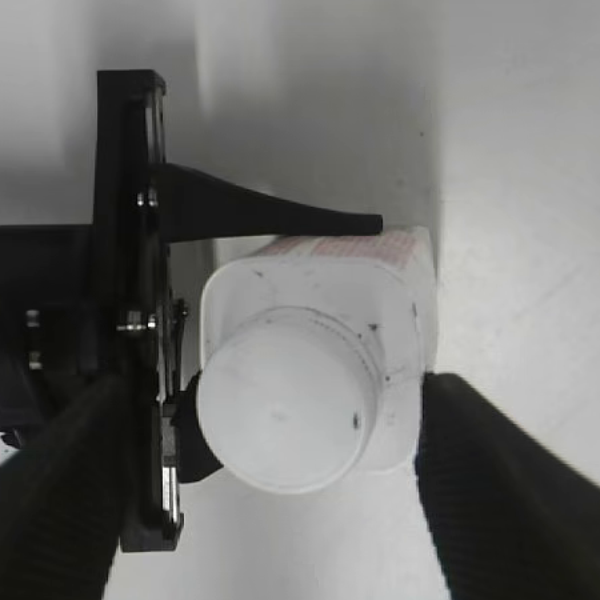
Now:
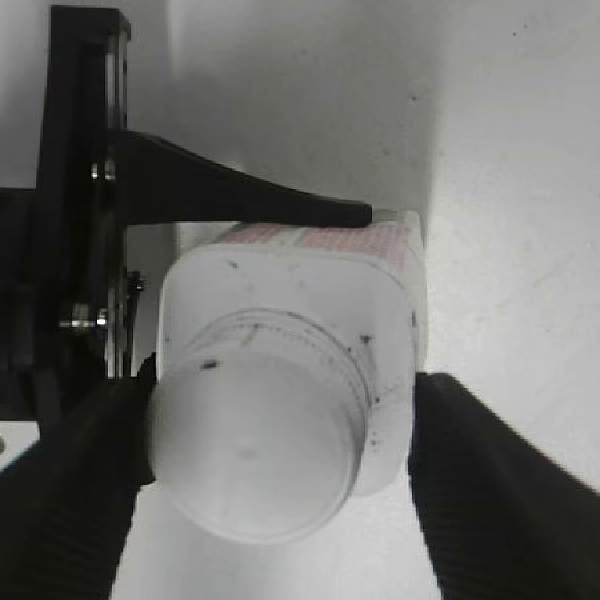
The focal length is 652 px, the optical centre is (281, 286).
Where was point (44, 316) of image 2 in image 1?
[104, 326]
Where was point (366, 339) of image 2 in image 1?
[373, 327]
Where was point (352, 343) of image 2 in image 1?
[362, 330]
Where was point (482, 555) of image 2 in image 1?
on the gripper
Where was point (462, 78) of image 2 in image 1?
[463, 111]
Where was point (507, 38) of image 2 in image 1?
[501, 74]
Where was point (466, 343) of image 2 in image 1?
[485, 353]
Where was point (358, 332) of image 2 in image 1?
[366, 322]
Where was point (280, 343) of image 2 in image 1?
[298, 329]
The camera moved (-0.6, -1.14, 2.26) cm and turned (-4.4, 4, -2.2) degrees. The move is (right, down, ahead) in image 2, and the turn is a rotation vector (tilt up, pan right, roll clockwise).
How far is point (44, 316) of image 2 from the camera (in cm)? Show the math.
Match in image 1: (104, 326)
Lens distortion: small
Without the rotation = (104, 326) rotated by (4.4, -4, 2.2) degrees = (54, 268)
Disparity in y = 268 - 316 = -48 px
Pixels from centre = 268 - 286 = -18 px
Depth = (focal length × move down - pixels from centre × move ahead) / disparity = (652 × (-1.14) - (-18) × 2.26) / (-48) = (-743.28 - (-40.68)) / (-48) = -702.6 / (-48) = 14.6 cm
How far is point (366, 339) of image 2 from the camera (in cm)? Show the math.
Match in image 1: (373, 327)
Lens distortion: small
Without the rotation = (373, 327) rotated by (4.4, -4, 2.2) degrees = (326, 279)
Disparity in y = 279 - 339 = -60 px
Pixels from centre = 279 - 286 = -7 px
Depth = (focal length × move down - pixels from centre × move ahead) / disparity = (652 × (-1.14) - (-7) × 2.26) / (-60) = (-743.28 - (-15.82)) / (-60) = -727.46 / (-60) = 12.1 cm
